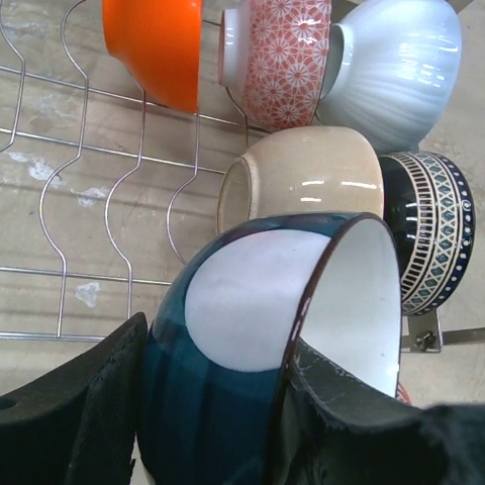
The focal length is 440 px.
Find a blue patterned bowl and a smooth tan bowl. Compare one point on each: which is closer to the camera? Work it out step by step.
Blue patterned bowl: at (294, 278), depth ≈ 11.3 cm
Smooth tan bowl: at (305, 171), depth ≈ 22.4 cm
Compare the depths: 11.3 < 22.4
Answer: blue patterned bowl
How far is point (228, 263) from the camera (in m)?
0.124
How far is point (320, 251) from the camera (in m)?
0.120
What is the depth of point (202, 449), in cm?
10.1
